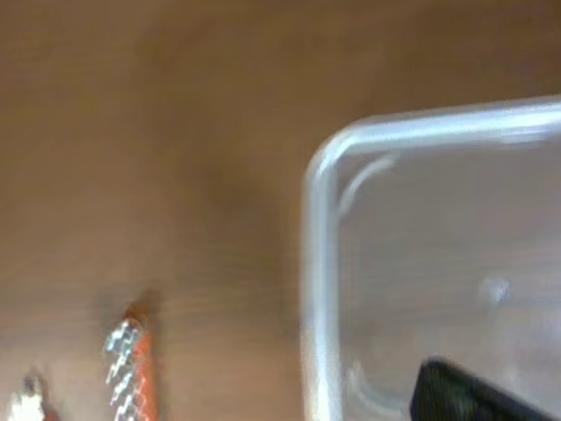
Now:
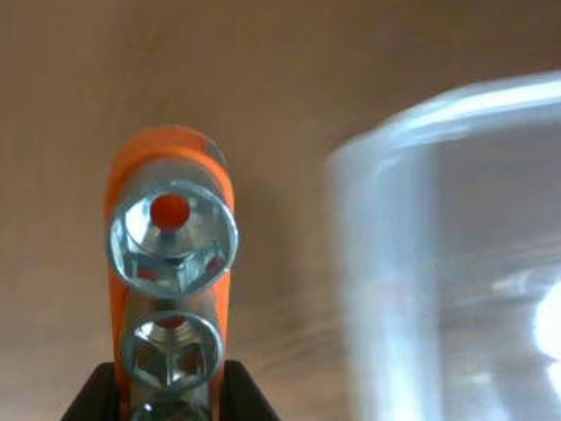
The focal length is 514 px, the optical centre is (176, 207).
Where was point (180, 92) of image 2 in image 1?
[193, 99]
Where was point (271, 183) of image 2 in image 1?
[268, 181]
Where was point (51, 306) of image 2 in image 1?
[82, 271]
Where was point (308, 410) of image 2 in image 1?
[291, 379]
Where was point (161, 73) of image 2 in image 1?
[178, 82]
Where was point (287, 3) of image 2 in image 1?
[289, 23]
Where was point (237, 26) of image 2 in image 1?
[244, 42]
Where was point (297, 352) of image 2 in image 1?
[283, 328]
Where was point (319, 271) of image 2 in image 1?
[306, 260]
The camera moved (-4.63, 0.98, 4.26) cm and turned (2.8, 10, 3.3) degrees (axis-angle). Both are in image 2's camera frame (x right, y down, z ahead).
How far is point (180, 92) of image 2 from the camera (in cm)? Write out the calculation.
Same point in image 1: (193, 99)
Lens distortion: small
Corrected for the turn = (193, 99) rotated by (-2.8, -10, -3.3) degrees = (98, 126)
Shift in x = 98 - 180 = -82 px
Pixels from centre = 98 - 176 = -78 px
Depth = (focal length * move right - pixels from centre * move ahead) / shift = (514 * (-4.63) - (-78) * 4.26) / (-82) = (-2379.82 - (-332.28)) / (-82) = -2047.54 / (-82) = 25.0 cm
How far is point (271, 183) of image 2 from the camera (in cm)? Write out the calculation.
Same point in image 1: (268, 181)
Lens distortion: small
Corrected for the turn = (268, 181) rotated by (-2.8, -10, -3.3) degrees = (176, 204)
Shift in x = 176 - 271 = -95 px
Pixels from centre = 176 - 176 = 0 px
Depth = (focal length * move right - pixels from centre * move ahead) / shift = (514 * (-4.63) - 0 * 4.26) / (-95) = (-2379.82 - 0) / (-95) = -2379.82 / (-95) = 25.1 cm
